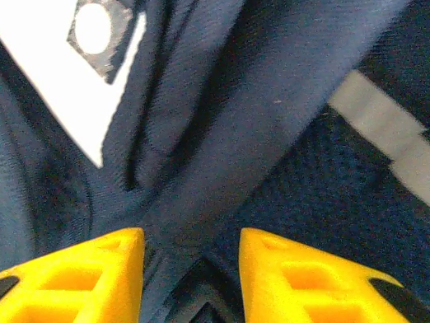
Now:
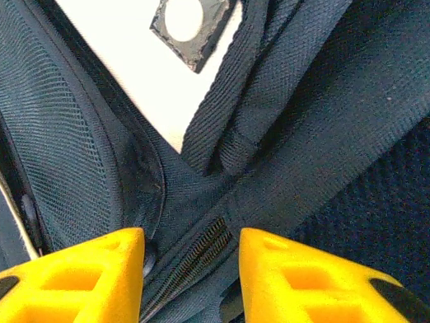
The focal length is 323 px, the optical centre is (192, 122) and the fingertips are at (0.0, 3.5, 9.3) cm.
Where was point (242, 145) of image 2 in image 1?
[154, 157]
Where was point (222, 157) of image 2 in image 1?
[138, 170]
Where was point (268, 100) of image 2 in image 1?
[174, 108]
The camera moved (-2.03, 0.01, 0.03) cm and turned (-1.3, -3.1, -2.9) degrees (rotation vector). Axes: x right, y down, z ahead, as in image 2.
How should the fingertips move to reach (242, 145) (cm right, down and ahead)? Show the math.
Same point in image 1: (154, 157)
Lens distortion: small
Without the rotation = (154, 157) rotated by (1.3, 3.1, 2.9) degrees = (170, 148)
Shift in x = 170 − 242 = -72 px
Pixels from centre = 170 − 192 = -22 px
Depth = (focal length × move right − pixels from centre × move ahead) / shift = (323 × (-2.03) − (-22) × 0.03) / (-72) = (-655.69 − (-0.66)) / (-72) = -655.03 / (-72) = 9.1 cm
Right of the camera = (x − centre x) × depth / focal length = (242 − 192) × 9.1 / 323 = 1.4 cm
Down from the camera = (y − centre y) × depth / focal length = (145 − 122) × 9.1 / 323 = 0.6 cm
Offset = (right, down, depth) − fingertips = (1.4, 0.6, 9.1) − (0.0, 3.5, 9.3) = (1.4, -2.9, -0.2) cm
If I closed now, would that point be between the fingertips? no
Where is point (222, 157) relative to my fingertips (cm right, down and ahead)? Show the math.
Same point in image 1: (138, 170)
Lens distortion: small
Without the rotation = (138, 170) rotated by (1.3, 3.1, 2.9) degrees = (154, 160)
Shift in x = 154 − 222 = -68 px
Pixels from centre = 154 − 192 = -38 px
Depth = (focal length × move right − pixels from centre × move ahead) / shift = (323 × (-2.03) − (-38) × 0.03) / (-68) = (-655.69 − (-1.14)) / (-68) = -654.55 / (-68) = 9.6 cm
Right of the camera = (x − centre x) × depth / focal length = (222 − 192) × 9.6 / 323 = 0.9 cm
Down from the camera = (y − centre y) × depth / focal length = (157 − 122) × 9.6 / 323 = 1.0 cm
Offset = (right, down, depth) − fingertips = (0.9, 1.0, 9.6) − (0.0, 3.5, 9.3) = (0.9, -2.5, 0.3) cm
If I closed now, would that point be between the fingertips? no
